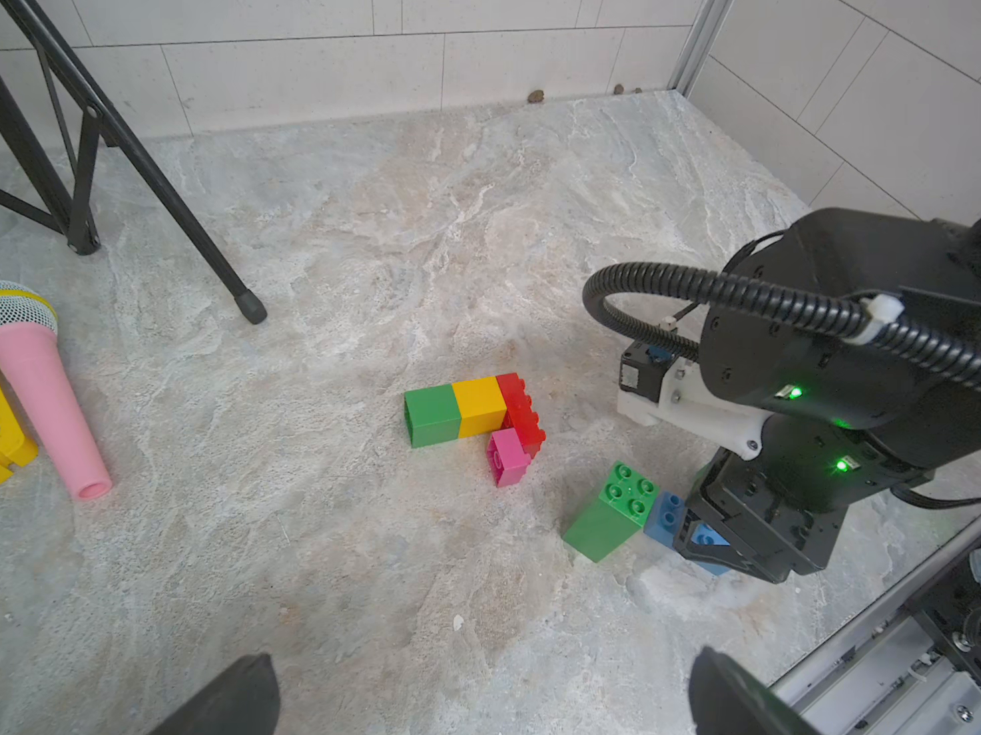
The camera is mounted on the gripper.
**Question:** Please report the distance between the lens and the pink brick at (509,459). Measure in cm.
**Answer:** 32.9 cm

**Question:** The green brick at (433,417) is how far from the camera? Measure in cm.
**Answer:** 33.6 cm

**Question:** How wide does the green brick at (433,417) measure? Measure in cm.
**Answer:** 4.0 cm

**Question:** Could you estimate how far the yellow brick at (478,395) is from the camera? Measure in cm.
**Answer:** 35.1 cm

